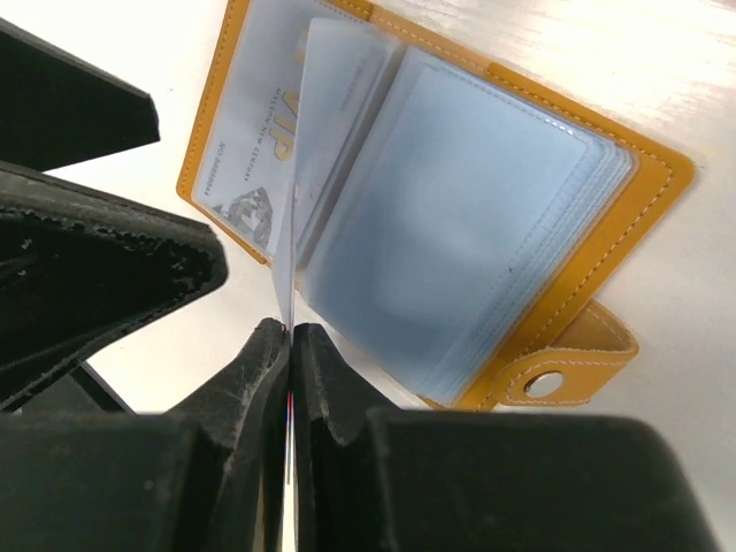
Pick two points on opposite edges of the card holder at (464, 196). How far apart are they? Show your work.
Real size ≈ 10.0 cm
Opposite edges: (351, 339), (491, 61)
Apparent size = sqrt((491 - 351)^2 + (339 - 61)^2) = 311 px
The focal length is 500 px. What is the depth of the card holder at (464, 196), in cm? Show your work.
Distance from the camera = focal length * real size / apparent size = 500 * 10.0 / 311 = 16.1 cm
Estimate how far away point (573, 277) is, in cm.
13.7
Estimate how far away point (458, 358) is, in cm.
16.0
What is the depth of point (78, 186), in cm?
8.0
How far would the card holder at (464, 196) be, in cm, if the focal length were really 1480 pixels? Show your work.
Distance from the camera = focal length * real size / apparent size = 1480 * 10.0 / 311 = 47.6 cm
